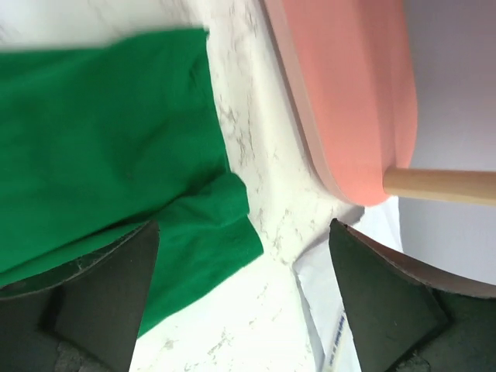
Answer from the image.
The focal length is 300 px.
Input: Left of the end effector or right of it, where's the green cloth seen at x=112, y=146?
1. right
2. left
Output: 2
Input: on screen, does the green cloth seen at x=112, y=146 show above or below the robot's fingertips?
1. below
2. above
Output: 2
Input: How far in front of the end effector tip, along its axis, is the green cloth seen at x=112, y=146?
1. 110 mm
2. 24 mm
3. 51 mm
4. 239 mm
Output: 3
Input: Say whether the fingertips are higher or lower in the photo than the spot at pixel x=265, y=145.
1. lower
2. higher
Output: 1
